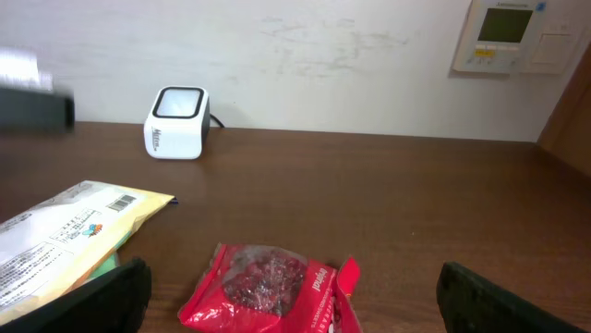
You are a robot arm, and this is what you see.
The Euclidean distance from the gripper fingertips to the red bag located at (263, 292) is 17 cm.
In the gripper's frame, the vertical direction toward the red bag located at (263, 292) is down.
